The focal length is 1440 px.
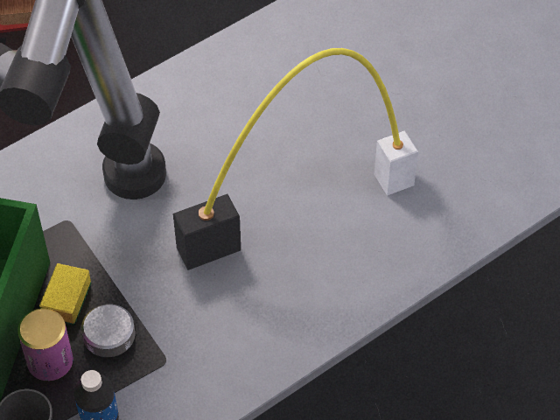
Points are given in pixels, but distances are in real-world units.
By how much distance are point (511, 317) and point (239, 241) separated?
101.0cm

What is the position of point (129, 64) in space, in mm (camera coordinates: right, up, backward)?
(-383, 372, -3666)

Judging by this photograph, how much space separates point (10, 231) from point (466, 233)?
2.543 ft

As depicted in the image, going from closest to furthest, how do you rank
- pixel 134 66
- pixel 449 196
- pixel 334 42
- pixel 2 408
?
pixel 2 408, pixel 449 196, pixel 334 42, pixel 134 66

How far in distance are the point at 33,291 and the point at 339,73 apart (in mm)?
723

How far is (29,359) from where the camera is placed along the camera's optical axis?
2261mm

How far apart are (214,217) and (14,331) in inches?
14.66

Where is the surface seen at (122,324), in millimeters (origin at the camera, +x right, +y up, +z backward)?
(-255, -185, -2329)

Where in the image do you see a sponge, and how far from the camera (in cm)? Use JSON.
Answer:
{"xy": [66, 291], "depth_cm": 235.9}

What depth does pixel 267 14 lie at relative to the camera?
2.774m

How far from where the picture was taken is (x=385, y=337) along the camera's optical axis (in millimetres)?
3199

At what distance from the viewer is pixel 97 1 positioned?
86.29 inches

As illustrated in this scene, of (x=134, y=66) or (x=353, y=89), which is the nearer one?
(x=353, y=89)

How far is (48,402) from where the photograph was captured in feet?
7.183

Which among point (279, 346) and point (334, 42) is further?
point (334, 42)

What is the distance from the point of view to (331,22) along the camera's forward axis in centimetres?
276.2

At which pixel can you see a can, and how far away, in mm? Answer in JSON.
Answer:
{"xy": [45, 344], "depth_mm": 2221}

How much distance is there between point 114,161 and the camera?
8.280ft

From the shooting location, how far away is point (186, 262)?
2.414m
